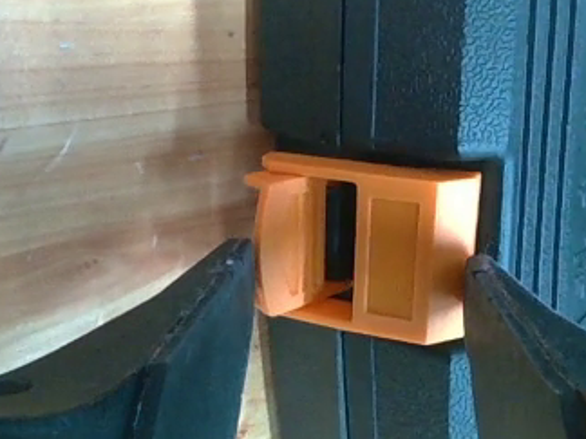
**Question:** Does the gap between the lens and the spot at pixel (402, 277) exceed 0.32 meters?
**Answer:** no

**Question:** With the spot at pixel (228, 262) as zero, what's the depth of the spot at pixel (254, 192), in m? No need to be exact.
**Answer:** 0.05 meters

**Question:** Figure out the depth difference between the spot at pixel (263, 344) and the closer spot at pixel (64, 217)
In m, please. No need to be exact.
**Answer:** 0.05 meters

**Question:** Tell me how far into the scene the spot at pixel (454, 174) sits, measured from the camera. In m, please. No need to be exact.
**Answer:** 0.14 meters

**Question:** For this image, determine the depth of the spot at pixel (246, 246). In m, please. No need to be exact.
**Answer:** 0.14 meters

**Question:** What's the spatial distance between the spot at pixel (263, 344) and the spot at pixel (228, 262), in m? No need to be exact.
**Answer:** 0.07 meters

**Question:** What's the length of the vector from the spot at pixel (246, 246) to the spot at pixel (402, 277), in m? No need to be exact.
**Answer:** 0.03 meters

